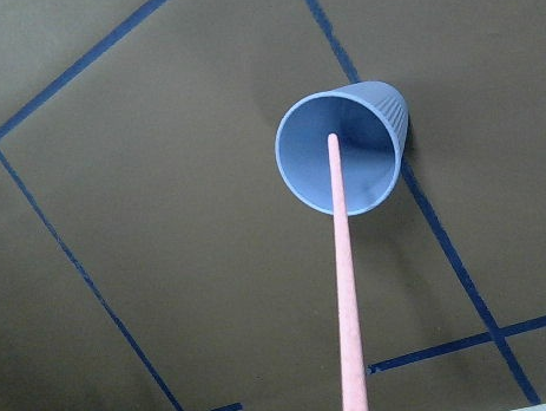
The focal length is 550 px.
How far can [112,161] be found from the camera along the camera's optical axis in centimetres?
56.3

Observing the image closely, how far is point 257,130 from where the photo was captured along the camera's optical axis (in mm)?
482

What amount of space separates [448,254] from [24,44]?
449 mm

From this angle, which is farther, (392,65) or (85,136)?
(85,136)

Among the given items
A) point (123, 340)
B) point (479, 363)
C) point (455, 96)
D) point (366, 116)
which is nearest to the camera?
point (455, 96)

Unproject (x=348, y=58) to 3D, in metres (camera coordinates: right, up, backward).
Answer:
(0.059, 0.115, -0.424)

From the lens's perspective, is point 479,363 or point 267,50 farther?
point 479,363

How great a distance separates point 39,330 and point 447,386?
0.515 m

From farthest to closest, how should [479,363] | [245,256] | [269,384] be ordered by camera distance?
[269,384], [245,256], [479,363]

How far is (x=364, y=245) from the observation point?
0.483m

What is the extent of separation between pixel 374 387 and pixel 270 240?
0.599ft

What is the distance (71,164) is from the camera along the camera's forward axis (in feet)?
1.931

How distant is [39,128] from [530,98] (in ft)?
1.555

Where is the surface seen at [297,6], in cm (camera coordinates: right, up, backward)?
(1.9, 15.5, -42.4)

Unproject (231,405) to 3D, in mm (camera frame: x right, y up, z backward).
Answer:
(-47, -231, -637)

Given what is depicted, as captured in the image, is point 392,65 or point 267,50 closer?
point 392,65

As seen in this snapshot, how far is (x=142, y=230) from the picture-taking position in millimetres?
585

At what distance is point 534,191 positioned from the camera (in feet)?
1.328

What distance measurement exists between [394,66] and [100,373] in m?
0.538

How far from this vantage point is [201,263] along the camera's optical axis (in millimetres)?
571

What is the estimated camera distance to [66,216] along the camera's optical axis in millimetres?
622

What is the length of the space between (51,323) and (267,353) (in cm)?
30.2

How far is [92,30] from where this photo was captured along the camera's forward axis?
0.510 meters
